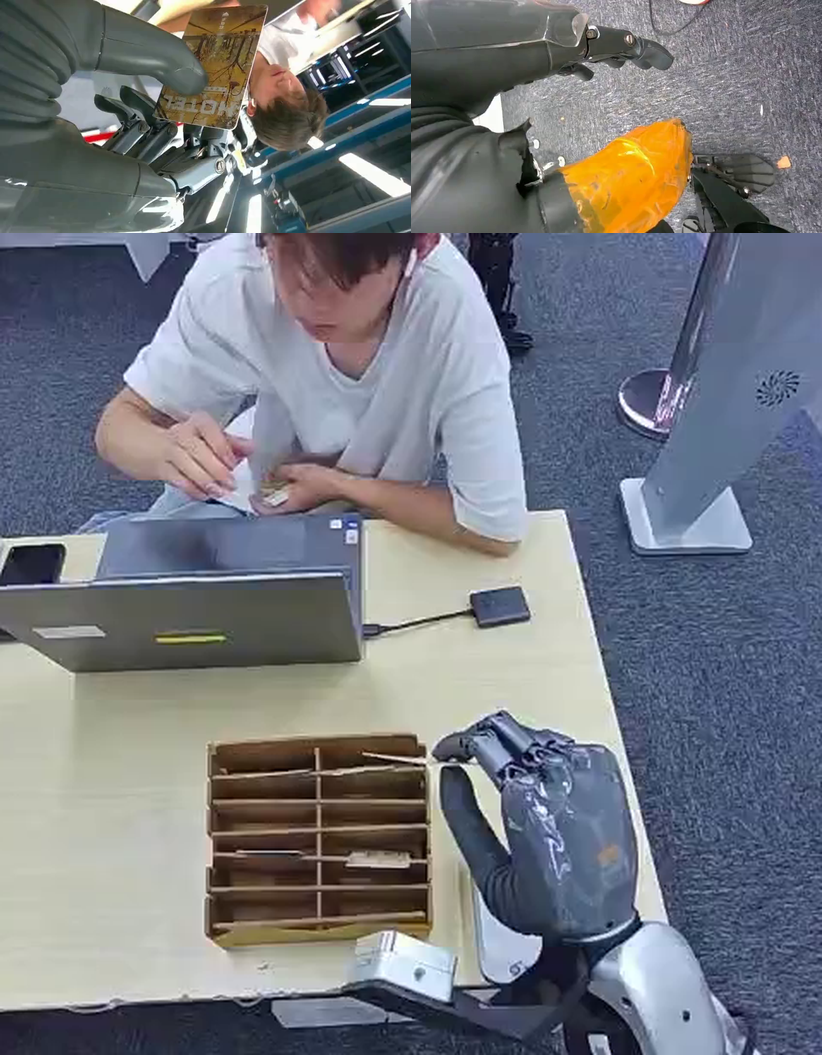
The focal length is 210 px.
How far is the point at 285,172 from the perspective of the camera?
12.362 feet

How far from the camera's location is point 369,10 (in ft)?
7.692

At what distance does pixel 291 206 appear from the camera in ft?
6.767

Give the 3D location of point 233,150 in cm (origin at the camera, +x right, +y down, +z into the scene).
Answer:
(25.9, 30.7, 197.7)

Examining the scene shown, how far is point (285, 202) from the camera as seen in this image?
2112 millimetres

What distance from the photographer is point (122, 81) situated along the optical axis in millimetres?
1518

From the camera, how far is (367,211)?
1.926 m

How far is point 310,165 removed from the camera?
3.716 meters

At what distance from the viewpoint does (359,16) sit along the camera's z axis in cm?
241.3

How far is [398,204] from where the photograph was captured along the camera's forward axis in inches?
73.42
